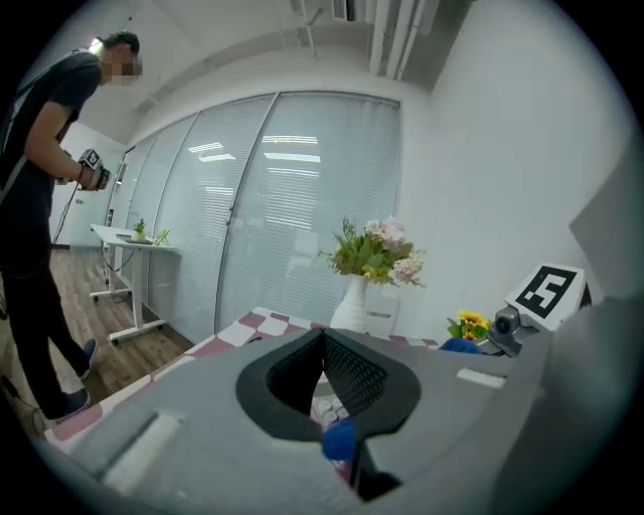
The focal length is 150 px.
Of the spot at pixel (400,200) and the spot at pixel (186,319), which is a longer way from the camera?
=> The spot at pixel (186,319)
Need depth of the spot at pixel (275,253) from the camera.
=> Around 929 millimetres
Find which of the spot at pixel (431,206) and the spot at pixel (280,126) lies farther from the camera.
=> The spot at pixel (280,126)
